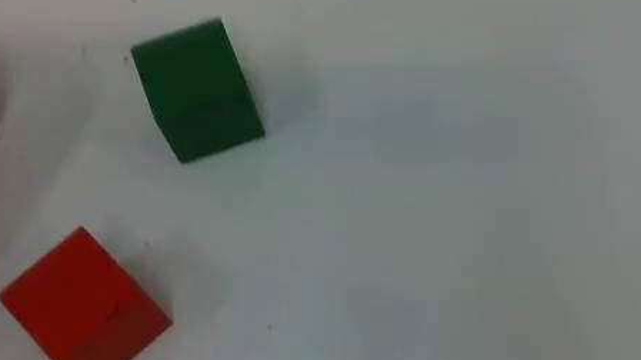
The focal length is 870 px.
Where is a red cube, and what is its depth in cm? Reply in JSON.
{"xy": [82, 305], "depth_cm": 39.8}
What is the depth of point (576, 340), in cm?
43.1
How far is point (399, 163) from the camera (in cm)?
47.6
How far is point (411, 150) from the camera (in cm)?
47.9
